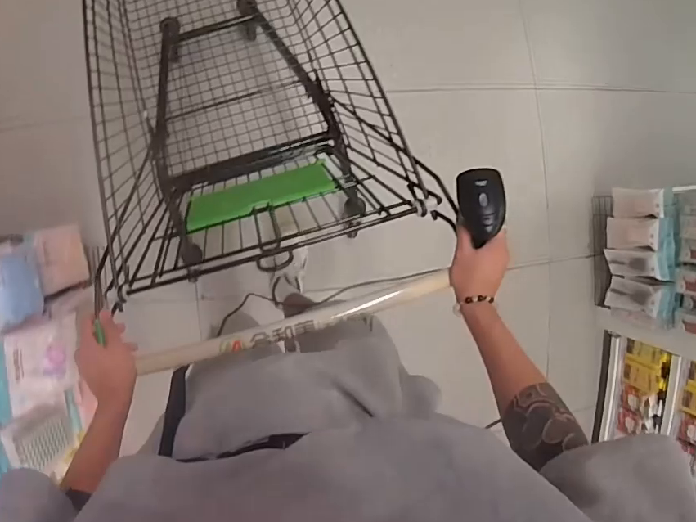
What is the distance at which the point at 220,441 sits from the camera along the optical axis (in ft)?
1.64

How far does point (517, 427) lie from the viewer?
1.642 ft

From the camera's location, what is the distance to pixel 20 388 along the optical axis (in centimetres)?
72.6

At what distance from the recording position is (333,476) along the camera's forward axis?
37.4 centimetres

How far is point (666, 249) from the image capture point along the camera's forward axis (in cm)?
131.4

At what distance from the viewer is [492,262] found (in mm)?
635

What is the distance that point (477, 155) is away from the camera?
177.4cm

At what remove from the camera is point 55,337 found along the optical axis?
848 mm

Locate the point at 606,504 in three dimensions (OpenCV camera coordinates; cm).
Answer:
(19.5, 18.0, 30.5)

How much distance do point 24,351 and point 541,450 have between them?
801 mm

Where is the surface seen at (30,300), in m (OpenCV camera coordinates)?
(-0.578, 0.088, 0.802)

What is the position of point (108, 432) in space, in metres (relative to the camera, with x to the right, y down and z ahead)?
(-0.271, 0.212, 0.526)

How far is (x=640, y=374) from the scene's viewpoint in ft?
5.20
